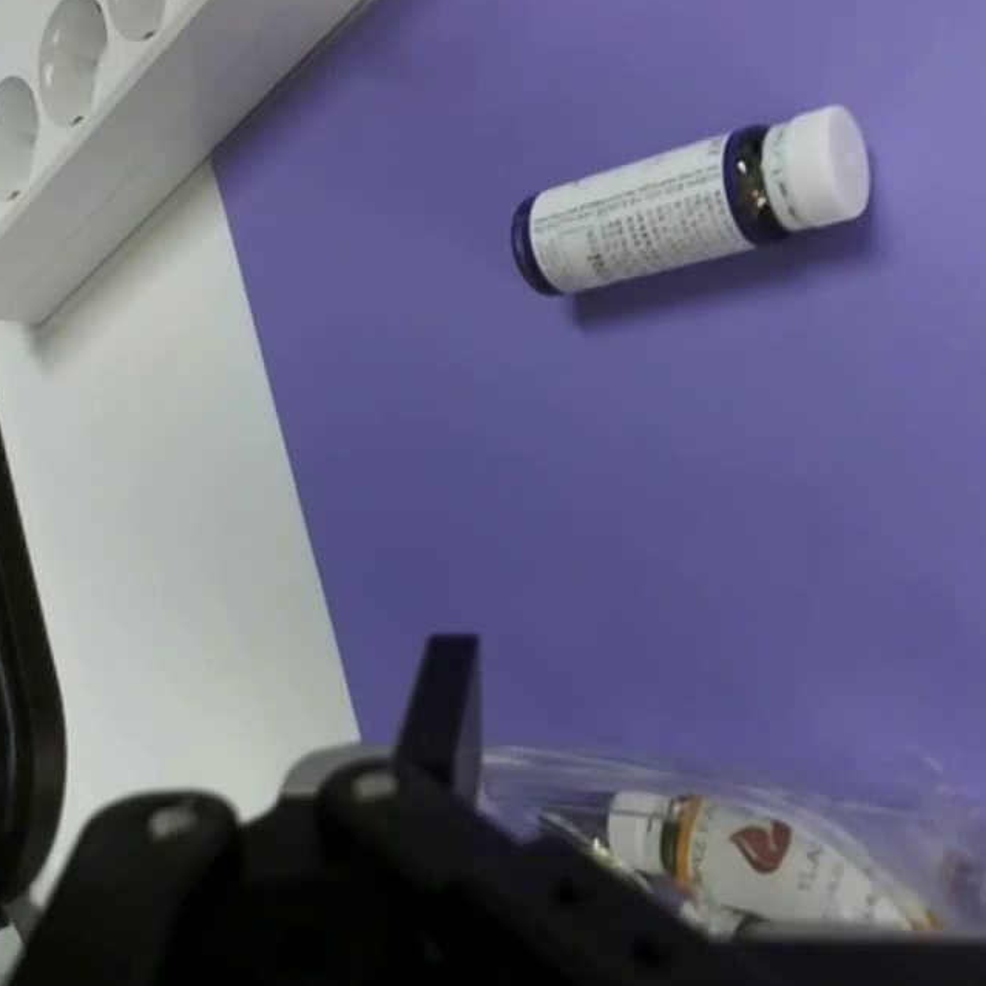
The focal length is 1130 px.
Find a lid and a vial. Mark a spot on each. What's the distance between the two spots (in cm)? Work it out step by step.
Lid: pixel (815, 148), depth ≈ 22.3 cm
Vial: pixel (761, 182), depth ≈ 23.0 cm
Offset in the image plane ≈ 1.1 cm
Depth offset = 23.0 − 22.3 = 0.7 cm
Straight-line distance = √(offset in the image plane² + depth offset²) = √(1.1² + 0.7²) = 1.3 cm
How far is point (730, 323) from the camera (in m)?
0.26
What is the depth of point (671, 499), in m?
0.27
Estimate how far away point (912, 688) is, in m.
0.23
